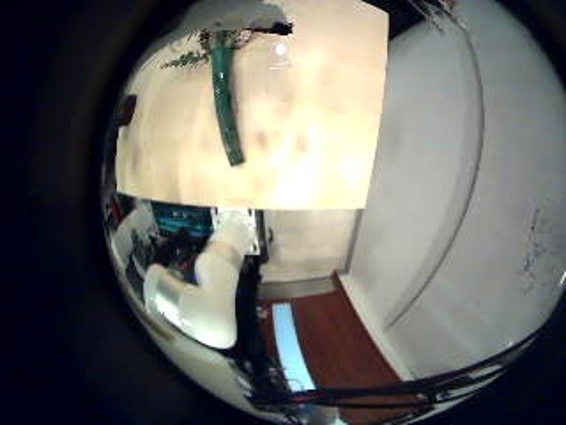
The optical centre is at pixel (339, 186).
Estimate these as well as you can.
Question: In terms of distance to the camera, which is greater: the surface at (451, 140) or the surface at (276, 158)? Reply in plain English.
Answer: Of the pair the surface at (451, 140) and the surface at (276, 158), the one farther out is the surface at (451, 140).

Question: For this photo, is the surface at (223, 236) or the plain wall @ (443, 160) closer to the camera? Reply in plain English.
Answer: In the depth comparison of the surface at (223, 236) and the plain wall @ (443, 160), the closer one is the surface at (223, 236).

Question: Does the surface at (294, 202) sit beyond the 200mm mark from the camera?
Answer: yes

